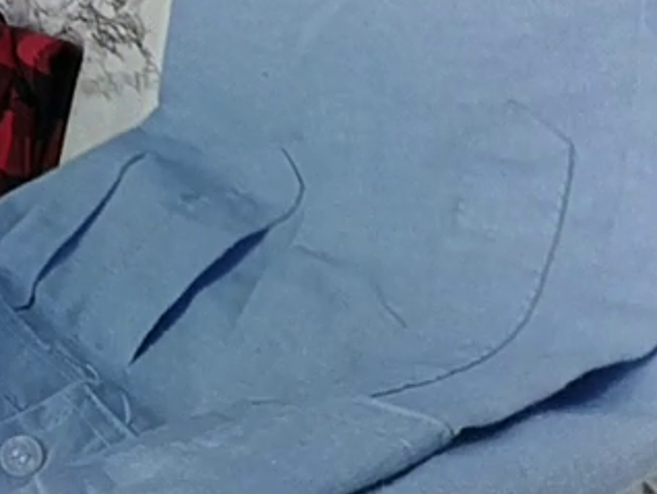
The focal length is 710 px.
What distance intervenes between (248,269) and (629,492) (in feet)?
0.439

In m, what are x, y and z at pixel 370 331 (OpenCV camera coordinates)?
(0.011, 0.022, 0.187)

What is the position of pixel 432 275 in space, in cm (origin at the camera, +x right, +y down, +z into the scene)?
(2.7, 0.7, 18.2)

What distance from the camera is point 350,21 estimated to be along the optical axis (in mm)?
213

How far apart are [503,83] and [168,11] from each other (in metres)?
0.174

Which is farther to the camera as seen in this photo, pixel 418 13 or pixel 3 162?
pixel 3 162

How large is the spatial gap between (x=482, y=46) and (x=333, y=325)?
8.5 cm

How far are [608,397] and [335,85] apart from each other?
4.97 inches

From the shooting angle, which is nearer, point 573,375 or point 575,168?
point 573,375

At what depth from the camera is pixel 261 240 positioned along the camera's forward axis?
0.756 feet

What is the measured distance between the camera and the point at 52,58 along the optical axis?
0.380 meters

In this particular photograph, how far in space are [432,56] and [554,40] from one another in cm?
3.8

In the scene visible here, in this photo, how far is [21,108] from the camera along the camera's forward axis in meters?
0.384

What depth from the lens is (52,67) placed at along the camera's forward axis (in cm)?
38.1

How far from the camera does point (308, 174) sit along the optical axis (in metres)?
0.223

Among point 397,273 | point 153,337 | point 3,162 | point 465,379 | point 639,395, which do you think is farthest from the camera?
point 3,162

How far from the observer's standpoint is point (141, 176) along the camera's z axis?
0.847ft

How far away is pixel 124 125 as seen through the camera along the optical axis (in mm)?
338

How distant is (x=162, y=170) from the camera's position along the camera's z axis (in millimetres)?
262

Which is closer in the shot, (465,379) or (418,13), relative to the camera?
(465,379)

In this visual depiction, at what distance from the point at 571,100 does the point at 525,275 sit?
0.138ft

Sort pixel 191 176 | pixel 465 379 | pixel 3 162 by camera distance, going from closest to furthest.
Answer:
pixel 465 379 → pixel 191 176 → pixel 3 162

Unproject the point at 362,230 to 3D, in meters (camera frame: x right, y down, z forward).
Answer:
(0.010, -0.005, 0.204)
